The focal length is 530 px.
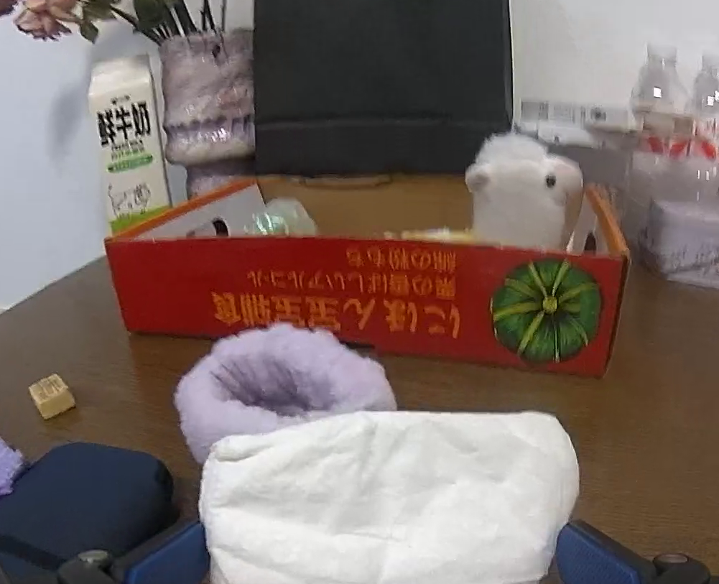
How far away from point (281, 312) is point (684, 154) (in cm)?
41.8

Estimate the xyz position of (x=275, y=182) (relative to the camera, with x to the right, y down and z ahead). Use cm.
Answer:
(-8.4, -11.2, 53.0)

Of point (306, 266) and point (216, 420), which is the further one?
point (306, 266)

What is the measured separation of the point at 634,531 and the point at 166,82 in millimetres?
580

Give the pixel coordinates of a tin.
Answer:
[699,243]

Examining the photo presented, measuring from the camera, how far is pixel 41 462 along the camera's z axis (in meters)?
0.183

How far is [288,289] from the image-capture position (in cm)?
30.6

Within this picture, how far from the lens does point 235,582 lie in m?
0.108

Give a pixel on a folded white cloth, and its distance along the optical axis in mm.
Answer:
(383, 512), 119 mm

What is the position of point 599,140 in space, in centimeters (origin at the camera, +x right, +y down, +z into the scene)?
(20.3, -14.0, 42.0)

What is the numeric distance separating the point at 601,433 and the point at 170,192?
0.570m

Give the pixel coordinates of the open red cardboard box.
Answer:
(369, 304)

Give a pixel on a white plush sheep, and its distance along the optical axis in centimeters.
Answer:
(520, 196), 28.2 centimeters

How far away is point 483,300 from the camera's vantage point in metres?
0.272

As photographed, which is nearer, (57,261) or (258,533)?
(258,533)

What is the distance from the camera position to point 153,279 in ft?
1.096

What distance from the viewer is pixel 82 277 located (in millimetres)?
525

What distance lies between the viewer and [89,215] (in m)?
0.789

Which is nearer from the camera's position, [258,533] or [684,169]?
[258,533]

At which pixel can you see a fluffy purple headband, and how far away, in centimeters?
(283, 383), 18.3 centimeters

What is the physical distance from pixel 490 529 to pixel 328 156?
447 millimetres

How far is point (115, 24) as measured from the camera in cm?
65.6
